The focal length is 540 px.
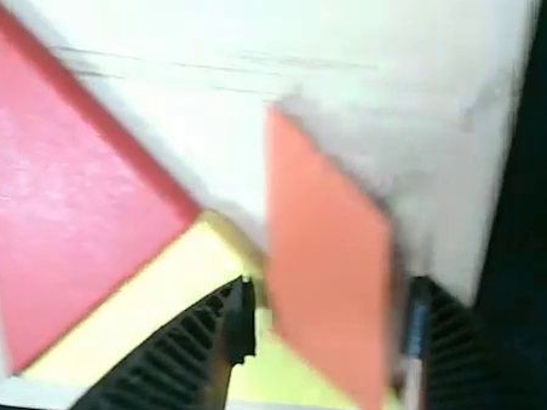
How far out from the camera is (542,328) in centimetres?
13.0

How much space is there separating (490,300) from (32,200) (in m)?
0.11

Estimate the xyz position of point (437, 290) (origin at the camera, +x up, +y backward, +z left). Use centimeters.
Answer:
(-1.9, -11.8, -3.6)

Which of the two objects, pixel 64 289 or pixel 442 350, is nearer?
pixel 442 350

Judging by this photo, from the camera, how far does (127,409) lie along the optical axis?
0.295 feet

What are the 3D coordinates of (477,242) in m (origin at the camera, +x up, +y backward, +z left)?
(-0.009, -0.124, -0.047)

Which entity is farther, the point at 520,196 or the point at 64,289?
the point at 64,289

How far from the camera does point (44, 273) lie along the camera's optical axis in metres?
0.14

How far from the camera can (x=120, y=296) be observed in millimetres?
138

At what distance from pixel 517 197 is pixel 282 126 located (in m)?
0.05

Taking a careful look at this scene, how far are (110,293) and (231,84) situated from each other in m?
0.06

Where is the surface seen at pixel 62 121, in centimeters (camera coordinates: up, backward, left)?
(1.8, -12.2, 4.5)

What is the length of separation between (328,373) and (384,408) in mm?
21

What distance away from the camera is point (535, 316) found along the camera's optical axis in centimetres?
12.9

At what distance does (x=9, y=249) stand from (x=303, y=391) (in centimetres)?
8.1

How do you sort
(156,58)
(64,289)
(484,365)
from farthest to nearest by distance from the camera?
1. (64,289)
2. (156,58)
3. (484,365)

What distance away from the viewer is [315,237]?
0.401ft

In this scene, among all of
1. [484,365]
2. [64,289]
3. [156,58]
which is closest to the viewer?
[484,365]

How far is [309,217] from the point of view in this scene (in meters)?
0.12

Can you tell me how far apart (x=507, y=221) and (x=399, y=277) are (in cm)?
2.8

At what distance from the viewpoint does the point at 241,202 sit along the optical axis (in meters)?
0.13

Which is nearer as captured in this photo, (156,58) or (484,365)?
(484,365)

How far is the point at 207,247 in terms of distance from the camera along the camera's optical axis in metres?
0.13
